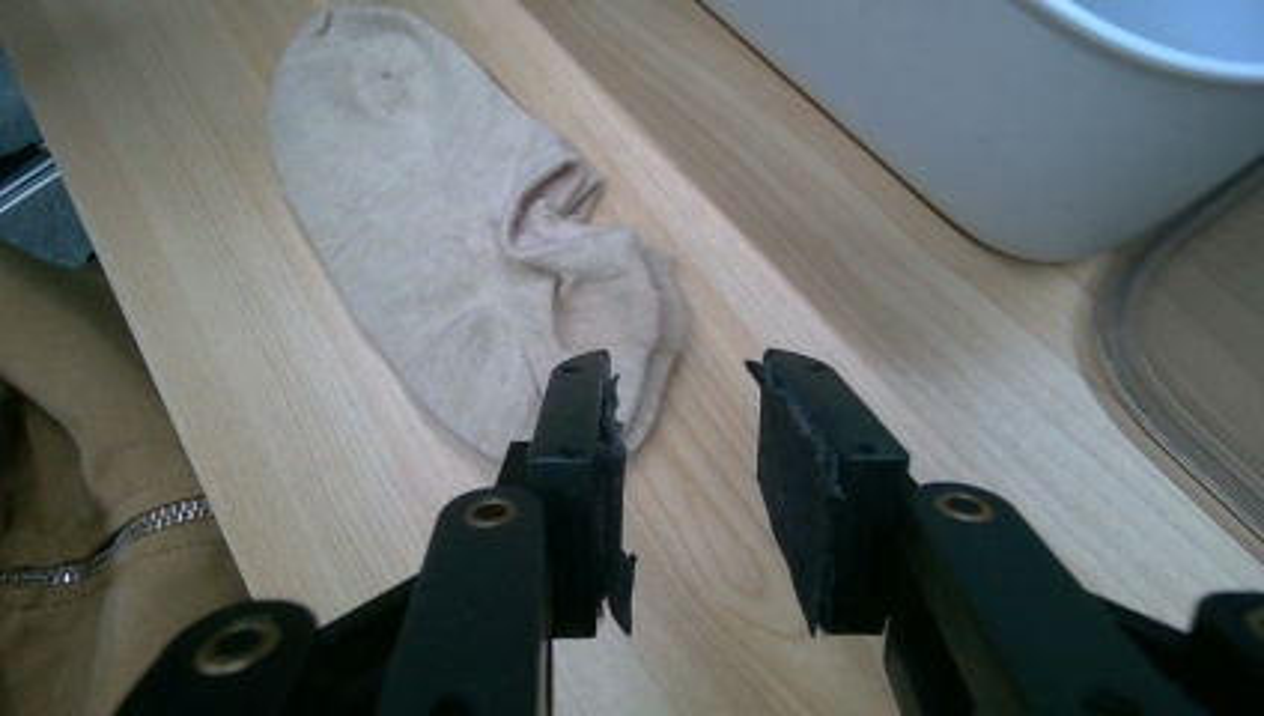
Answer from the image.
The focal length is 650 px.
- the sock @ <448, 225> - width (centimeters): 9
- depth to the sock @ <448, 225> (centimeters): 21
